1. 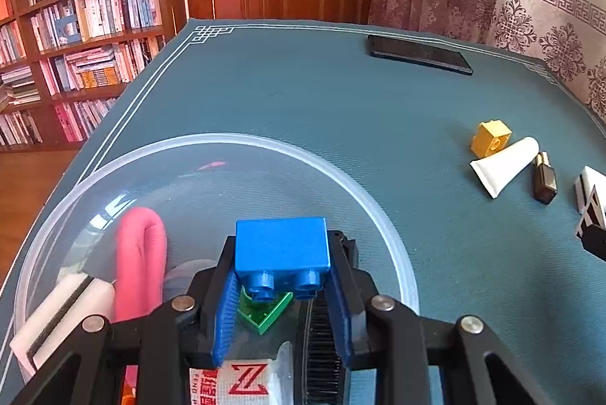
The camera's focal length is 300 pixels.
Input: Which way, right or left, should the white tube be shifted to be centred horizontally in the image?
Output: left
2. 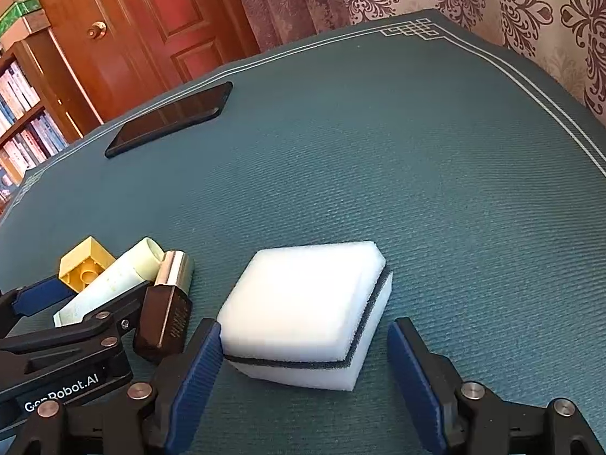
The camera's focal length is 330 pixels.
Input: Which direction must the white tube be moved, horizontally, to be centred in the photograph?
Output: right
